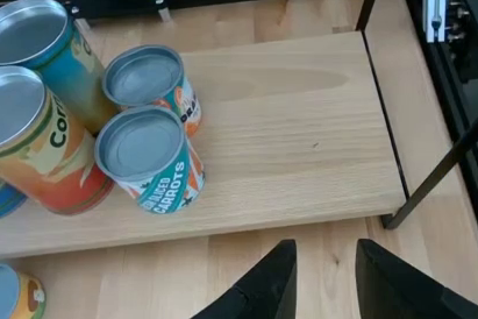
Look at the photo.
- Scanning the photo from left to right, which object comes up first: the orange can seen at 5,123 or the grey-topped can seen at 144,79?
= the orange can
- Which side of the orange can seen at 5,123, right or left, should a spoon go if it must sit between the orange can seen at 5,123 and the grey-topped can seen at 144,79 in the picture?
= right
